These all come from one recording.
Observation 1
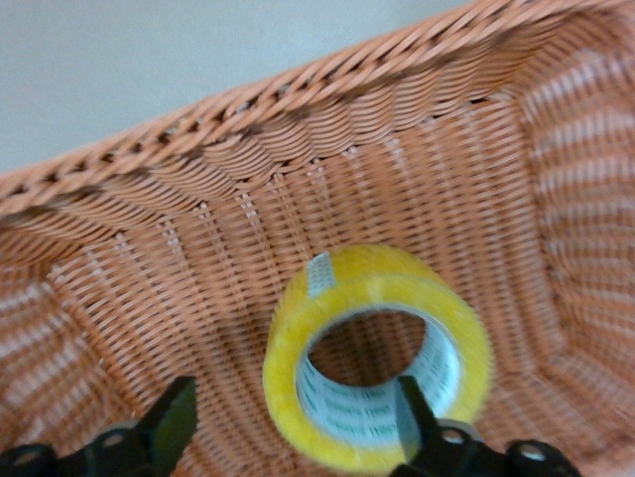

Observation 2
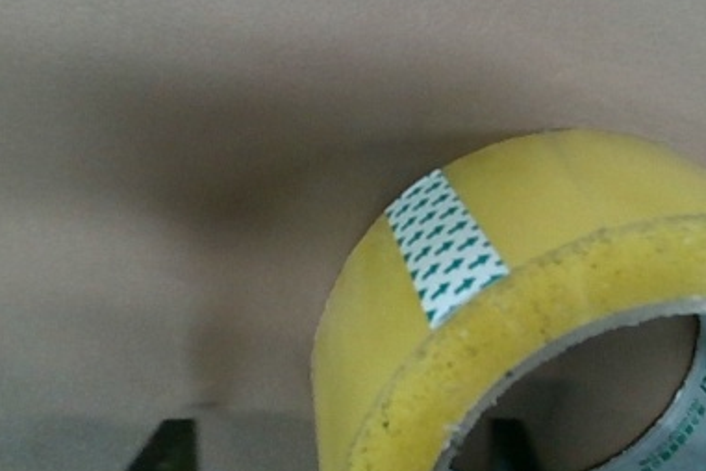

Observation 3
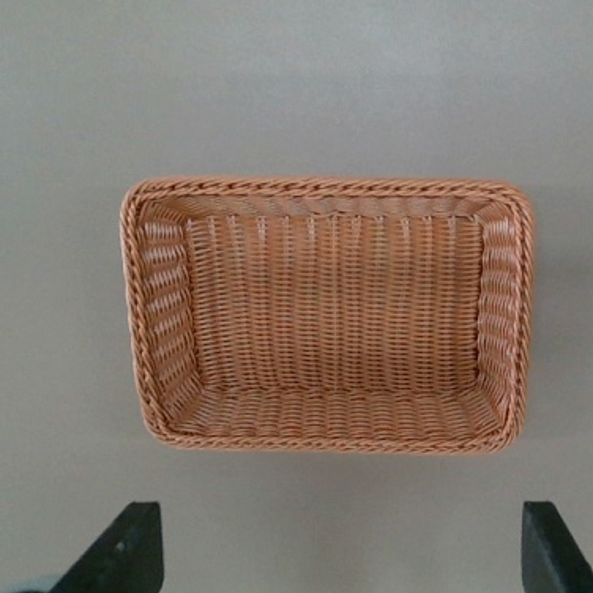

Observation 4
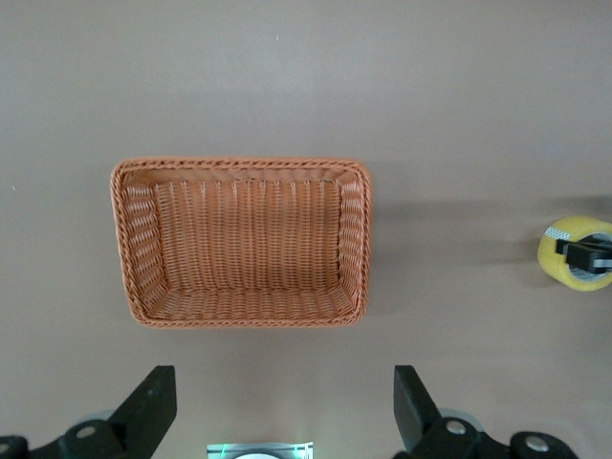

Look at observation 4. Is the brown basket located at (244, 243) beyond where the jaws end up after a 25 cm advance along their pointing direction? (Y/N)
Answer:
Y
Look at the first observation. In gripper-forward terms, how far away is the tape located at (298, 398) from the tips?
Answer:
About 1.4 cm
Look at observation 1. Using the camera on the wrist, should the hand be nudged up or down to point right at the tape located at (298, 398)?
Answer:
Down
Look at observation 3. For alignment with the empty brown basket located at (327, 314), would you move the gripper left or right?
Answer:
Left
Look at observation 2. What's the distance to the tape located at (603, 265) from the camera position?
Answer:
About 10.8 cm
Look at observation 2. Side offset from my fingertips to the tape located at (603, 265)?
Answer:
Right by 4.3 cm
